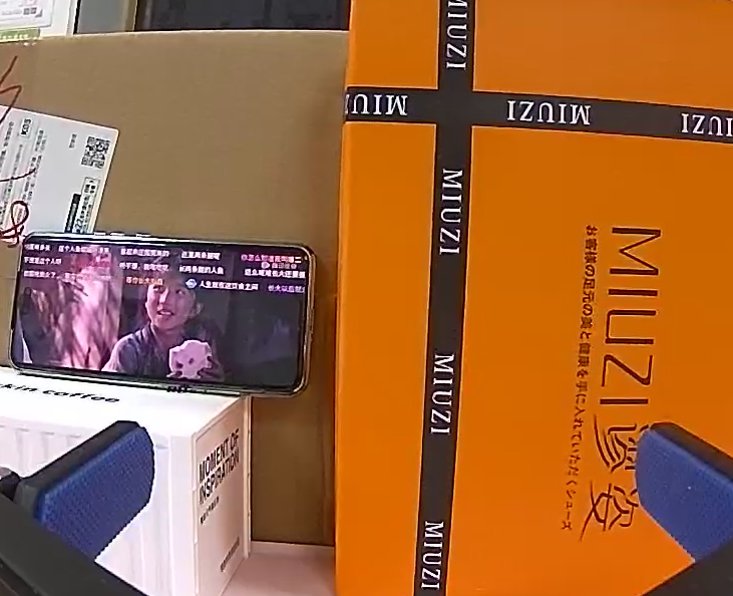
Question: Estimate how far from the lens the orange MIUZI box seen at x=591, y=297 is.
Answer: 30.7 centimetres

Question: What depth does the camera see the counter seen at x=289, y=582 at?
Answer: 34.6 centimetres

Question: Tell me how far into the scene the spot at pixel x=310, y=157 sits, measured from the camera.
Answer: 37.5 centimetres

Question: Tell me the distance from the viewpoint to the spot at pixel x=527, y=443.
Answer: 31.4 centimetres

Question: Which one is farther, camera-wise: the spot at pixel x=606, y=515 or the spot at pixel x=206, y=143?
Answer: The spot at pixel x=206, y=143

Question: What distance separates the spot at pixel x=461, y=338 from the camera?
Answer: 31.1 centimetres

Question: Kindly provide the distance between the orange MIUZI box seen at x=591, y=297 and the counter seen at x=289, y=582.
Answer: 19.5 centimetres

